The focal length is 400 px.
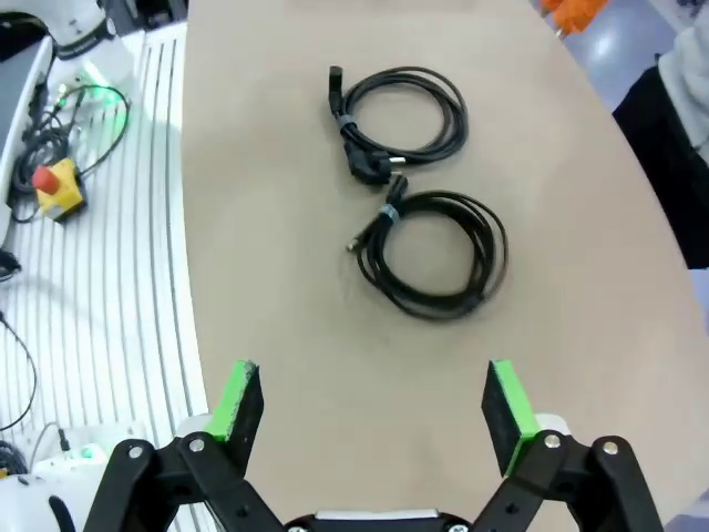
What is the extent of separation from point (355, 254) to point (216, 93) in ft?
0.954

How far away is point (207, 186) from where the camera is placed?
16.54 inches

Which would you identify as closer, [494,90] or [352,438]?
[352,438]

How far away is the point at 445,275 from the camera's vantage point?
39.2 cm

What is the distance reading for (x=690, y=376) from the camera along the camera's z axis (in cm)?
35.6

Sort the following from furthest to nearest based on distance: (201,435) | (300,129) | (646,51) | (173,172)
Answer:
1. (646,51)
2. (173,172)
3. (300,129)
4. (201,435)

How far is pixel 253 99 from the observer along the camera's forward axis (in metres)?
0.461

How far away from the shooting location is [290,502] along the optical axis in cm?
31.9

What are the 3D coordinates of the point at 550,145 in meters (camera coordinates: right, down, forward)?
(0.245, -0.165, 0.449)

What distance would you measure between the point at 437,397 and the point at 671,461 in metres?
0.312

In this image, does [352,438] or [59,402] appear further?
[59,402]

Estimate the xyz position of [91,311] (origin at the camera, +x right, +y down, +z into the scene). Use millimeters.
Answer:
(-406, 55, 518)

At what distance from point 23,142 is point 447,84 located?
2.729ft

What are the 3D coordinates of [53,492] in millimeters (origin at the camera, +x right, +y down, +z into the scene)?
(-334, 239, 301)

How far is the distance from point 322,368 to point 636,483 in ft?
1.012

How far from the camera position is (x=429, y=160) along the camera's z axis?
16.67 inches

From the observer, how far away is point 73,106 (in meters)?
0.600

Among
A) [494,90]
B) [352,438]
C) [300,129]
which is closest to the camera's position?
[352,438]

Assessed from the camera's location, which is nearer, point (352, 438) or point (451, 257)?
point (352, 438)

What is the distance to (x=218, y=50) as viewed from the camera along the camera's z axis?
1.618 ft

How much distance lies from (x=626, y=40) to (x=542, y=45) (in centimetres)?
228.0

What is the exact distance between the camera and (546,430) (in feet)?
0.317

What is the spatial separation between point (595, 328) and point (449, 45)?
1.396ft
